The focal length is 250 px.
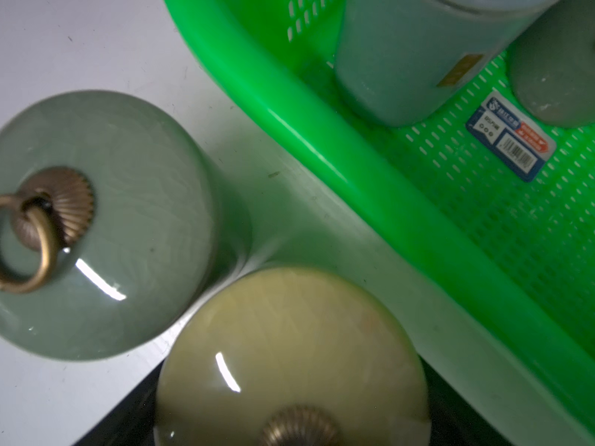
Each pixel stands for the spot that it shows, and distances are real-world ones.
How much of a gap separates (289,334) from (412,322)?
0.124 metres

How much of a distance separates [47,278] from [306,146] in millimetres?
73

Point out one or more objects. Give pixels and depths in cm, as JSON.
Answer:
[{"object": "green canister", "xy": [87, 223], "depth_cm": 6.5}, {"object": "basket", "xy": [377, 184], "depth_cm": 6.6}, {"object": "desk", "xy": [29, 58], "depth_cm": 16.0}, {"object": "tea canister", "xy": [292, 348], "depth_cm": 6.6}]

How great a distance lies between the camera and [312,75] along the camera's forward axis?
6.61 inches

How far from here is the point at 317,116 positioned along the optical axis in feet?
0.217

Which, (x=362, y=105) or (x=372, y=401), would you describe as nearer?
(x=372, y=401)

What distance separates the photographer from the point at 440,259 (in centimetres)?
6.6

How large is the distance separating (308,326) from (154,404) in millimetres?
54

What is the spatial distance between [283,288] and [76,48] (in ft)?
0.701

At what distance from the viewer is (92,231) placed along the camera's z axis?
65 mm

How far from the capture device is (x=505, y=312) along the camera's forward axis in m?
0.066

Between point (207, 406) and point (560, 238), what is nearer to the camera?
point (207, 406)

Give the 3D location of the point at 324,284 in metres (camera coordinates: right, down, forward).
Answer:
(0.008, 0.017, 0.073)

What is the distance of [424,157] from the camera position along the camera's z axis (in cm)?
16.7

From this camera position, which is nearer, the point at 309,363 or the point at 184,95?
the point at 309,363

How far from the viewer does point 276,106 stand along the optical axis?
0.216 ft

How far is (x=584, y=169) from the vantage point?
0.565 feet

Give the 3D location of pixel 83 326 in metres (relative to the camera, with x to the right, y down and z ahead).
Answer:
(-0.059, 0.027, 0.067)
